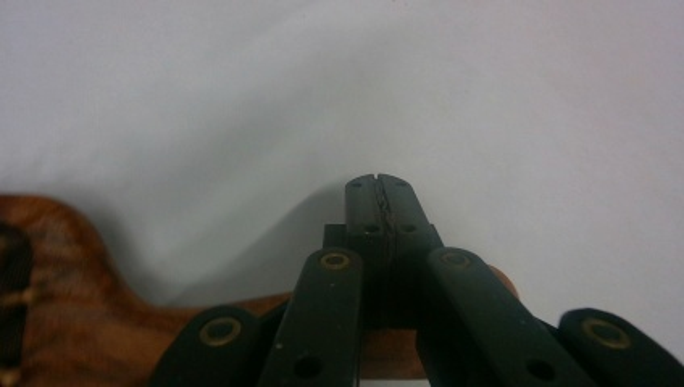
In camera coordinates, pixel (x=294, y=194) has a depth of 11.6cm.
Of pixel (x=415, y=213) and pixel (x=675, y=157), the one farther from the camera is pixel (x=675, y=157).
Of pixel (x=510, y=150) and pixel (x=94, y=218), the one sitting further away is pixel (x=510, y=150).
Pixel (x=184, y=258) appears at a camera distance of 10.7cm.
